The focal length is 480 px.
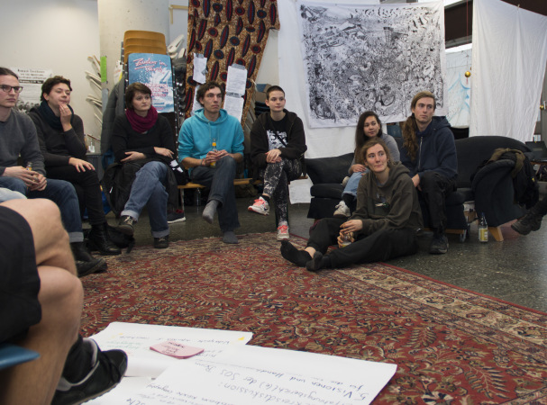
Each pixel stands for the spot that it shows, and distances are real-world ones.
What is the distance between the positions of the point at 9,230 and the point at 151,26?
18.0 ft

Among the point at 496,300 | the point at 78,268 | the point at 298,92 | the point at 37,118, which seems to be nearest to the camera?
the point at 496,300

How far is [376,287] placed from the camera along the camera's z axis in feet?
7.82

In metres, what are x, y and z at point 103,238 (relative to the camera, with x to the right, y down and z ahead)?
(-1.22, 0.26, 3.46)

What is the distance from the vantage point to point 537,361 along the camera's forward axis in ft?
4.89

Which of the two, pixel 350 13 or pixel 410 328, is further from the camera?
pixel 350 13

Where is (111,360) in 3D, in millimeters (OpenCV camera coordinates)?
(-366, 357, 1094)

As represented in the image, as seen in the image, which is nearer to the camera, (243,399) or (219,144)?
(243,399)

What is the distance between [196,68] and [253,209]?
2527 mm

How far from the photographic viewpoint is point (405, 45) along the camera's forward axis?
5.84 metres

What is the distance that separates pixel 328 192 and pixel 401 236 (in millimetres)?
1241

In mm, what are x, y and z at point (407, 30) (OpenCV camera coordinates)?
(1617, -2078, 5840)

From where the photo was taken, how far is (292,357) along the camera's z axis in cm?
148

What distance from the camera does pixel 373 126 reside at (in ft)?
12.9

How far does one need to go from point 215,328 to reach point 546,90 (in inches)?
367

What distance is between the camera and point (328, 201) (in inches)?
164

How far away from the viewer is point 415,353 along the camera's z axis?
1.57m

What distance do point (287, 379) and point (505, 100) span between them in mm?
6300

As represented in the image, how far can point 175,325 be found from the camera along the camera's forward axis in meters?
1.92

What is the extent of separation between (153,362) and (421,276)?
1627 mm

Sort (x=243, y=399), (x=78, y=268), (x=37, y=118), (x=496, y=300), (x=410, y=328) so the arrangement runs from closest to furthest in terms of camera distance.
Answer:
(x=243, y=399)
(x=410, y=328)
(x=496, y=300)
(x=78, y=268)
(x=37, y=118)

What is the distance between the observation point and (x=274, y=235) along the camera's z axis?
161 inches

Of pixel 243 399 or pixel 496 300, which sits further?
pixel 496 300
